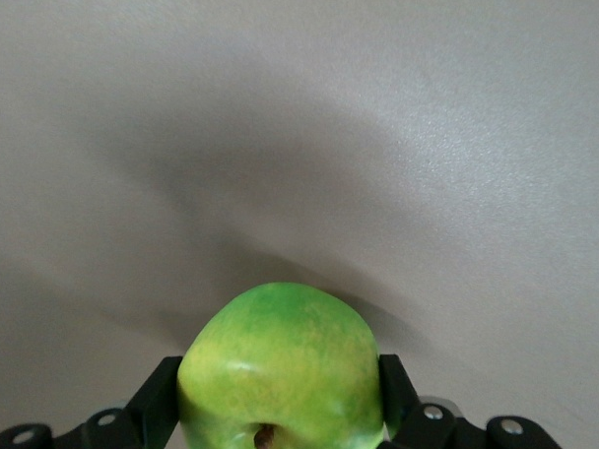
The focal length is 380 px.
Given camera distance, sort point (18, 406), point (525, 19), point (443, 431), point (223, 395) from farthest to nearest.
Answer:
point (18, 406)
point (525, 19)
point (223, 395)
point (443, 431)

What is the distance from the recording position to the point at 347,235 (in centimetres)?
17.4

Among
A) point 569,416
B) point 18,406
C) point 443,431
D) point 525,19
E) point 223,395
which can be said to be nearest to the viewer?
point 443,431

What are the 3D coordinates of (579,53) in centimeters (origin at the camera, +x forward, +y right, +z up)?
(14.7, 11.0, 6.7)

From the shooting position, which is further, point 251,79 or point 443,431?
point 251,79

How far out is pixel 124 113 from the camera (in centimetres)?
17.6

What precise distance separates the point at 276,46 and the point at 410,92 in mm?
60

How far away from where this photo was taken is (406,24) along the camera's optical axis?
0.153m

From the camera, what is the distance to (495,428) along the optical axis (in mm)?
97

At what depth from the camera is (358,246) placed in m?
0.175

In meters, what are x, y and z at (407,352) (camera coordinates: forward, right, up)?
(0.182, 0.052, -0.062)

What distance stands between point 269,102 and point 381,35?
0.054 meters

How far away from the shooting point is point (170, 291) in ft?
0.631

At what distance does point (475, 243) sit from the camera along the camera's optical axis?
0.168 metres

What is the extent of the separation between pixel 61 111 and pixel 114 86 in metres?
0.030

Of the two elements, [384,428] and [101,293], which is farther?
[101,293]

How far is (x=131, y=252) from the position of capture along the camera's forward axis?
190 mm

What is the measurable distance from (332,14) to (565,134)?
0.353ft

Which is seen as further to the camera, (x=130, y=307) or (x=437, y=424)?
(x=130, y=307)

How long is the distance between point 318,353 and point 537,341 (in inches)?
4.55

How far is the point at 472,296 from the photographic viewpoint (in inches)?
6.80

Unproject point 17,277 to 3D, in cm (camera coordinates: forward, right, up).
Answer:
(20.2, -14.9, -2.8)

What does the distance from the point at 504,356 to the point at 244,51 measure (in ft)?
0.600
